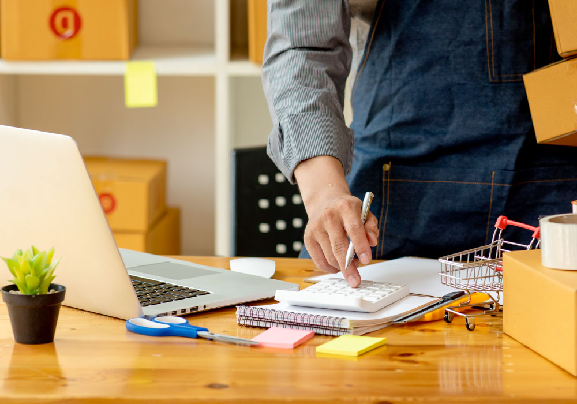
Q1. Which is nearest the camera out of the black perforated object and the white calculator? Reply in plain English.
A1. In the depth comparison of the black perforated object and the white calculator, the closer one is the white calculator.

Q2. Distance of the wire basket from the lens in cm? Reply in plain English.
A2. The image puts the wire basket at a depth of 115.9 centimeters.

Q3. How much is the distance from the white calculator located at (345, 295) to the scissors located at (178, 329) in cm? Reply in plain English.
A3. From the white calculator located at (345, 295) to the scissors located at (178, 329) it is 18.2 centimeters.

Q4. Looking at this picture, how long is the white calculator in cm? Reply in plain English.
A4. The true length of the white calculator, not its pixel size, is 14.2 centimeters.

